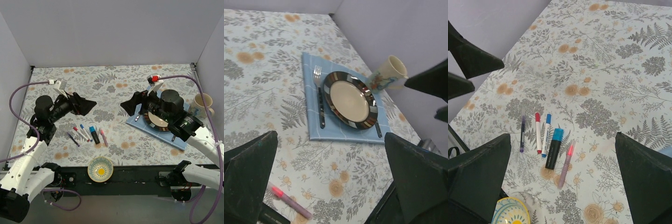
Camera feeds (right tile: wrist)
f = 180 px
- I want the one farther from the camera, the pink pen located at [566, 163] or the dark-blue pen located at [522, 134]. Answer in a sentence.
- Comparing the dark-blue pen located at [522, 134] and the pink pen located at [566, 163], the more distant object is the dark-blue pen.
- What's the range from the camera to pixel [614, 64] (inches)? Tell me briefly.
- Pixel [614, 64] sits 20.5 inches from the camera.
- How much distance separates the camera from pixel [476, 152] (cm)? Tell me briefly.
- In camera coordinates, pixel [476, 152] has a depth of 10.2 centimeters.
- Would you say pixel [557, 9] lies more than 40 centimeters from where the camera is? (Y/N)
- Y
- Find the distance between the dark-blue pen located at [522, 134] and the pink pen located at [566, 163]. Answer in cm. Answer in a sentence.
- The vector from the dark-blue pen located at [522, 134] to the pink pen located at [566, 163] has a length of 16.9 centimeters.
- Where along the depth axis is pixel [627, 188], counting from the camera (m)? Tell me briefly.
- The camera is separated from pixel [627, 188] by 0.118 meters.
